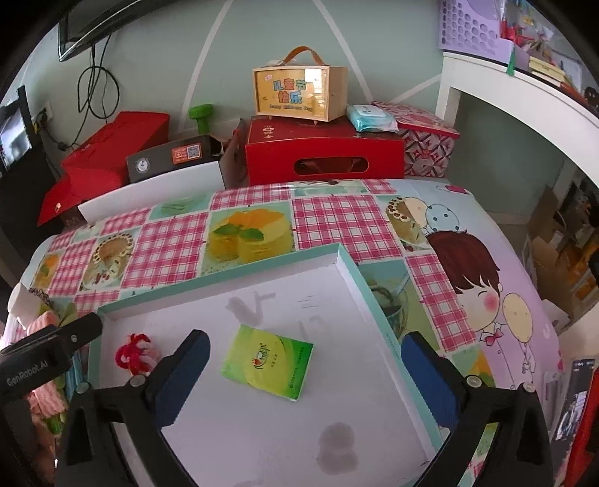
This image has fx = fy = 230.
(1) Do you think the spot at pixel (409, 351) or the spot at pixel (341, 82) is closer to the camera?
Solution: The spot at pixel (409, 351) is closest.
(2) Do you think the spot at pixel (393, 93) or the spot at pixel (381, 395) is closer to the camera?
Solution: The spot at pixel (381, 395) is closest.
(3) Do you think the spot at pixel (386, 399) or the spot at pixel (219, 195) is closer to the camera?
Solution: The spot at pixel (386, 399) is closest.
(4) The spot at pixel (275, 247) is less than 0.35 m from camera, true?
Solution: yes
